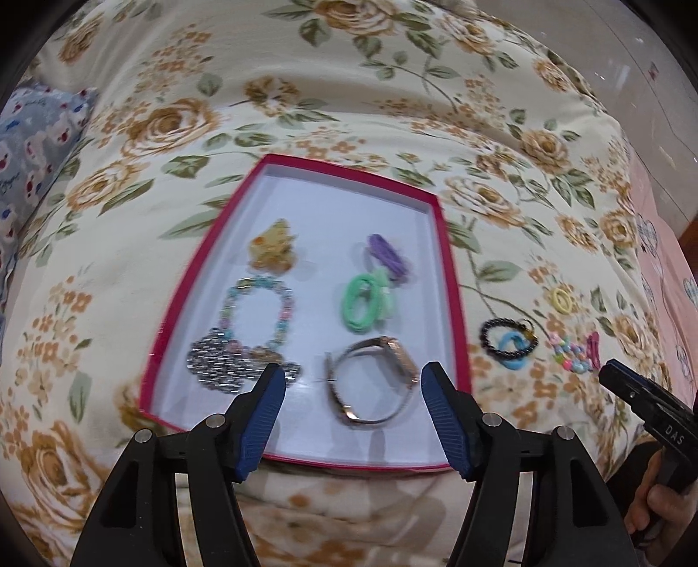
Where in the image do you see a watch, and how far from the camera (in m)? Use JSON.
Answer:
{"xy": [371, 383], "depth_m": 0.186}

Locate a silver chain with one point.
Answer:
(223, 367)

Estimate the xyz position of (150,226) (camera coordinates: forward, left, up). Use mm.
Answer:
(229, 227, 81)

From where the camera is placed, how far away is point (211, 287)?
19.5 centimetres

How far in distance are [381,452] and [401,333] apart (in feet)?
0.316

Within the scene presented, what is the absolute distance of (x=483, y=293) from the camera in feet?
0.865

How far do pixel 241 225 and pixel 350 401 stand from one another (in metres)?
0.187

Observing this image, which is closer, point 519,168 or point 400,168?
point 400,168

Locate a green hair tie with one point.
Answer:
(364,302)

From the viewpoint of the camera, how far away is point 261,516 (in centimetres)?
10.6

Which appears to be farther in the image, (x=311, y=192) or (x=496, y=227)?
(x=496, y=227)

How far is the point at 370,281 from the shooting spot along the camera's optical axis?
0.216 metres

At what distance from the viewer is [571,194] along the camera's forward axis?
1.686ft

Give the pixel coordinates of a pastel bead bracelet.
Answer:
(257, 309)

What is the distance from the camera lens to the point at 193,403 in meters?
0.145

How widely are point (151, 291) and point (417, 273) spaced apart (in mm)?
248

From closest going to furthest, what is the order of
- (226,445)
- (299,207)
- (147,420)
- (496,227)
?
(226,445)
(147,420)
(299,207)
(496,227)

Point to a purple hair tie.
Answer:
(385,254)

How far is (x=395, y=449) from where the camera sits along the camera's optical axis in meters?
0.161

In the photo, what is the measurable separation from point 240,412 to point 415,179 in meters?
0.367

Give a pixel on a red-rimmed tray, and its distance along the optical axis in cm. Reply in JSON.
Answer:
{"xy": [454, 332], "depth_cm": 21.1}

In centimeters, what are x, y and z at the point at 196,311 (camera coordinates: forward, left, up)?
(17.9, 12.0, -1.0)

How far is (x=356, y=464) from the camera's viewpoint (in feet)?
0.495
